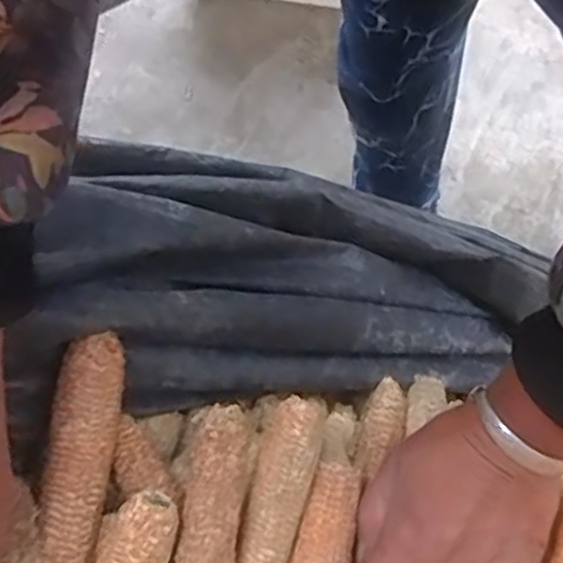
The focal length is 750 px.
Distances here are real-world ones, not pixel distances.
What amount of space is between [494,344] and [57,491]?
34.4 centimetres

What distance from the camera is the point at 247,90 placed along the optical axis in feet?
4.132

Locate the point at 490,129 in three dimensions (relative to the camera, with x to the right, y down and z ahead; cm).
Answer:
(33.4, -24.2, 118.9)

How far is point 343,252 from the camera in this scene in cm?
50.1

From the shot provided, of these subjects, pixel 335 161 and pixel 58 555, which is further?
pixel 335 161

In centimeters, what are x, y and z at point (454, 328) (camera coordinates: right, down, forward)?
(12.8, 3.5, 55.0)

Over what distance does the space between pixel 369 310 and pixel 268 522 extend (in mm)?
168

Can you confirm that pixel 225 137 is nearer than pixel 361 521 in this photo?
No

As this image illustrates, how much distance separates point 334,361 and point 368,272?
0.067 meters

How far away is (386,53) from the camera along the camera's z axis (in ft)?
2.340

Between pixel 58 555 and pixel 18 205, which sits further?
pixel 58 555

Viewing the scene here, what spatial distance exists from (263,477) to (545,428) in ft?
0.474

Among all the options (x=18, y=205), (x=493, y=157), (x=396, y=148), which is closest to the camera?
(x=18, y=205)

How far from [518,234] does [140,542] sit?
875 millimetres

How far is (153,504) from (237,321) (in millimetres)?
114

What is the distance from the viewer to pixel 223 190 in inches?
18.93

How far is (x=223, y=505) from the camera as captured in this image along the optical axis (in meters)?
0.371

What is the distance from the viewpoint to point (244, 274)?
448 mm

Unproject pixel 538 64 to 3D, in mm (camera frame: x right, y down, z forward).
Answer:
(424, -357, 1225)

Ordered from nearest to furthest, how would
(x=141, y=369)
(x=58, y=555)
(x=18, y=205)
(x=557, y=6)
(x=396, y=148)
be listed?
1. (x=18, y=205)
2. (x=58, y=555)
3. (x=141, y=369)
4. (x=557, y=6)
5. (x=396, y=148)

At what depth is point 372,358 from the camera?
0.499 meters

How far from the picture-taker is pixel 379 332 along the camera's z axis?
0.498m

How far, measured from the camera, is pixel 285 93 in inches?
49.44
